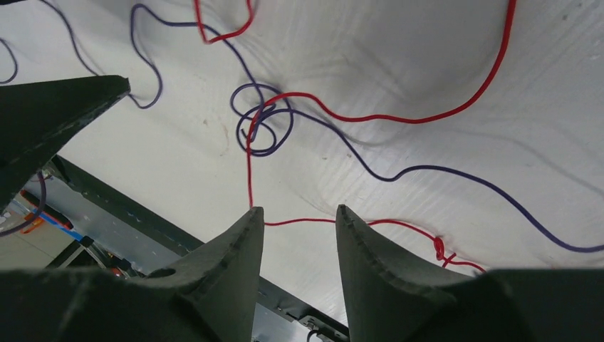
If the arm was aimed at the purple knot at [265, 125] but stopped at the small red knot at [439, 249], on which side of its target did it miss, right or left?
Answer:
Right.
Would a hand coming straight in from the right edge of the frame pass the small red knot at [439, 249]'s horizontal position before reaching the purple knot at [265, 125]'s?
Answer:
Yes.
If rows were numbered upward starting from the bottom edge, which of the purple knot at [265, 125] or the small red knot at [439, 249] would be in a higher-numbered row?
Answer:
The purple knot.
